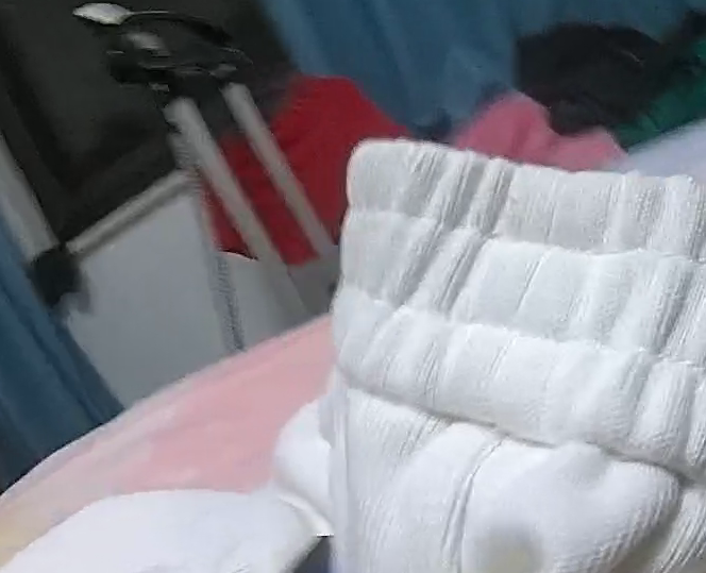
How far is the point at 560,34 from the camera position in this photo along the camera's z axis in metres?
1.503

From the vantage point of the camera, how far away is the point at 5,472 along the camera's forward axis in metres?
1.857

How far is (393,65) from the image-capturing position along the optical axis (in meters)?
1.606

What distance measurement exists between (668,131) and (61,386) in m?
1.439

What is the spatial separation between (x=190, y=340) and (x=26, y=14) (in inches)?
37.33

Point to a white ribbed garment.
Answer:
(597, 441)

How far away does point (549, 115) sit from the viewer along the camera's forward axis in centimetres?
140.2

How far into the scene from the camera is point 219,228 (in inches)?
51.71

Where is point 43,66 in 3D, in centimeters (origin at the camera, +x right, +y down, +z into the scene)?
(-79.7, -56.6, 186.5)

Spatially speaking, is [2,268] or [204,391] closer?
[204,391]

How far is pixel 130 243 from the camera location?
1835mm

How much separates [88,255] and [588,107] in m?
1.194

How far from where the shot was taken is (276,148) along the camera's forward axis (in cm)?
137.5

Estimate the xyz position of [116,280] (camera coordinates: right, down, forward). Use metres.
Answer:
(-0.571, -0.023, 1.859)

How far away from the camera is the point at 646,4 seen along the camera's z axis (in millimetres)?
1541

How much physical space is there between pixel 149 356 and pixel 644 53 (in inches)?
51.29
